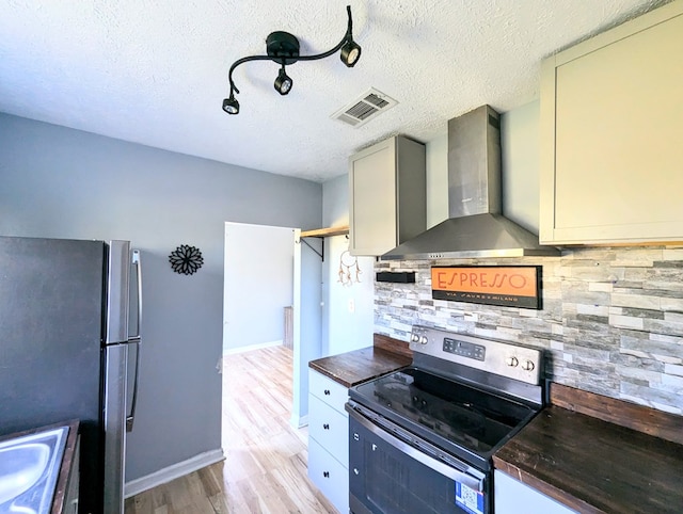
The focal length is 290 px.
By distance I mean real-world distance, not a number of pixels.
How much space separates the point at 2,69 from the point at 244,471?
9.31 feet

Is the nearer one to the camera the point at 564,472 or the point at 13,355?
the point at 564,472

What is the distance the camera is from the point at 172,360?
7.29 ft

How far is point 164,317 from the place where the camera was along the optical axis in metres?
2.19

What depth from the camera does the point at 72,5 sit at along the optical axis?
96cm

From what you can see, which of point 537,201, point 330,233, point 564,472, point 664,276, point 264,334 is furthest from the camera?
point 264,334

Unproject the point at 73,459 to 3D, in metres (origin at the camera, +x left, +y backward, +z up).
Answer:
(1.13, -1.21, -0.85)

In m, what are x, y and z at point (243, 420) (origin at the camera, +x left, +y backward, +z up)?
(1.03, -3.03, -1.72)

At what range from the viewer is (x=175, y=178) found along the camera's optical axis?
2.25 m

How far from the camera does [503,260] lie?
165cm

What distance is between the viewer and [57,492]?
1035mm

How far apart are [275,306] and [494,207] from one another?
15.9ft

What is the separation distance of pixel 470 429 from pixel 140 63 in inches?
84.6

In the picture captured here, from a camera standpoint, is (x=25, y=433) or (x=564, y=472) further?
(x=25, y=433)

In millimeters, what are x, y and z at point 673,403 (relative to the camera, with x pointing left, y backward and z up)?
(-1316, -1141, -581)

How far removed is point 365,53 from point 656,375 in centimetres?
178

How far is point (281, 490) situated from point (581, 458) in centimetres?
195

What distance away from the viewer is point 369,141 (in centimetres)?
207

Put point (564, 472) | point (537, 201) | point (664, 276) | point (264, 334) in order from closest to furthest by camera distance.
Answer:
point (564, 472)
point (664, 276)
point (537, 201)
point (264, 334)

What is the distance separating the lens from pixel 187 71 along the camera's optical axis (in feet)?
4.24

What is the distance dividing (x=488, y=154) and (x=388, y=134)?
666mm

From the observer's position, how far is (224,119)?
1736mm

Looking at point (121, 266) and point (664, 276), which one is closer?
point (664, 276)
